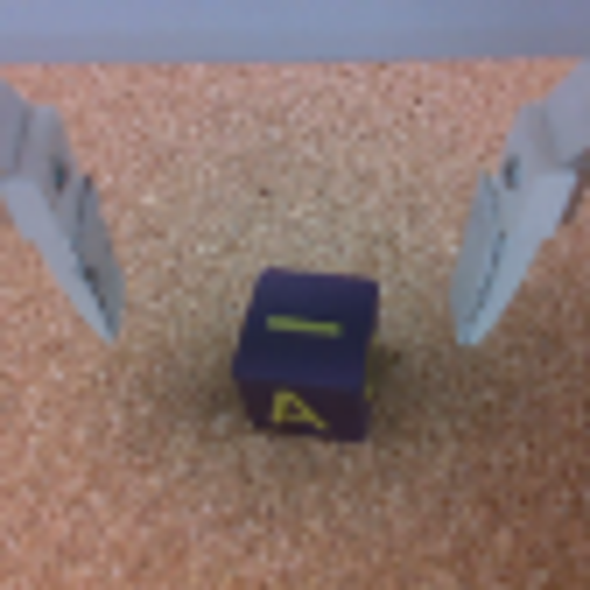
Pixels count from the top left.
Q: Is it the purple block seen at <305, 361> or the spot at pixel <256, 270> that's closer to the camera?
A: The purple block seen at <305, 361> is in front.
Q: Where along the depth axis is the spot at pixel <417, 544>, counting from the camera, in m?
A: Estimated at 0.195 m.
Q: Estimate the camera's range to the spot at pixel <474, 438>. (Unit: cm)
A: That's 20.8 cm.
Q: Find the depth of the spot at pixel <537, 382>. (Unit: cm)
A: Around 21.5 cm.
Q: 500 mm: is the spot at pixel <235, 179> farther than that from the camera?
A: nope
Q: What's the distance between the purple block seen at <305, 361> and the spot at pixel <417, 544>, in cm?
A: roughly 5.7 cm
